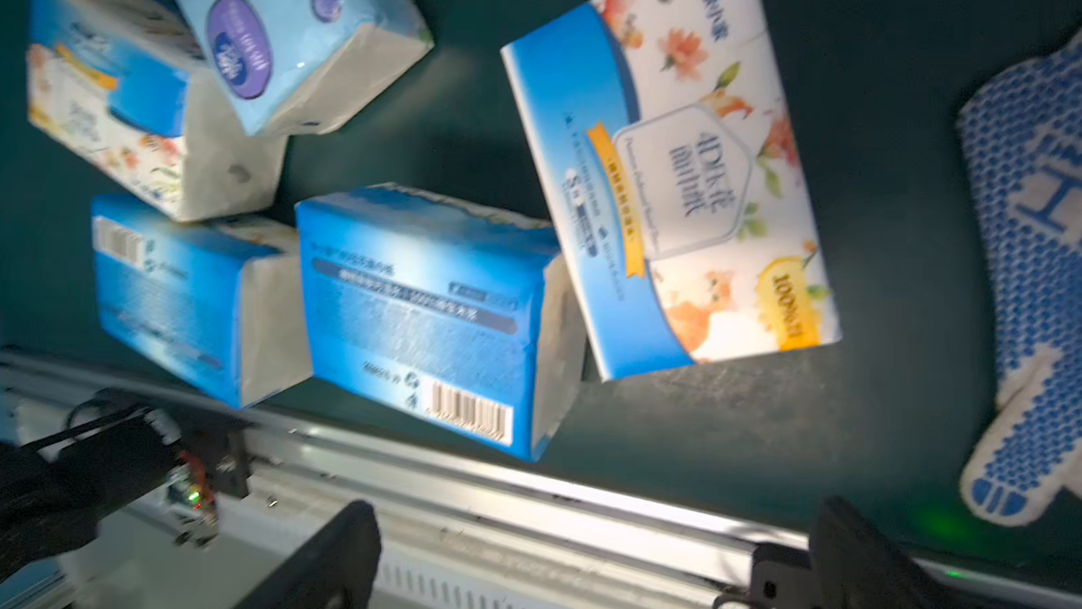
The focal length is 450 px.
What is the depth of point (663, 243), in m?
0.163
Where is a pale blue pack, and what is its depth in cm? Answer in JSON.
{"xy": [443, 308], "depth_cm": 19.9}
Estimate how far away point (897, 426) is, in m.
0.214
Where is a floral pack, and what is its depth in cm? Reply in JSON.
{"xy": [648, 92], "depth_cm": 15.4}
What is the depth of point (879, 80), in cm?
18.8
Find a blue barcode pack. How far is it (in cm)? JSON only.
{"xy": [196, 286], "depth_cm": 25.7}
